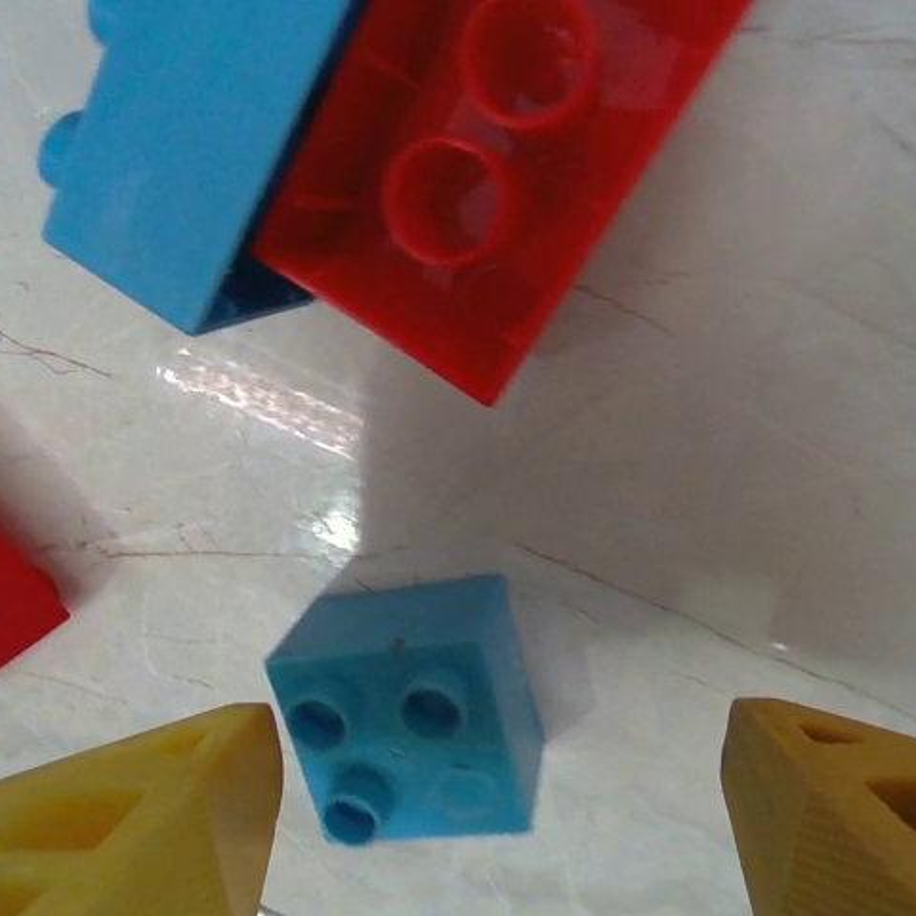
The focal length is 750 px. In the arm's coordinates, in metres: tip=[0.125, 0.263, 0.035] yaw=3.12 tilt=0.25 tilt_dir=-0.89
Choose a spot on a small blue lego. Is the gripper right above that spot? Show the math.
Small blue lego: at (411, 707)
Spot straight below the gripper: (507, 711)
Error right in the picture: about -0.012 m
Error up in the picture: about 0.001 m
Picture right, in the arm's axes = (cos(yaw), sin(yaw)) = (cos(3.12), sin(3.12)) = (-1.000, 0.022)
Picture up, in the arm's axes = (-sin(yaw), cos(yaw)) = (-0.022, -1.000)
Move = error right * picture right + error up * picture up = -0.012 * (-1.000, 0.022) + 0.001 * (-0.022, -1.000) = (0.012, -0.001) m
Goal = tip + move = (0.125, 0.263) + (0.012, -0.001) = (0.137, 0.262) m
Distance to move = sqrt(0.012^2 + (-0.001)^2) = 0.012 m
Lined up (within 0.02 m)? 0.012 < 0.02, so yes
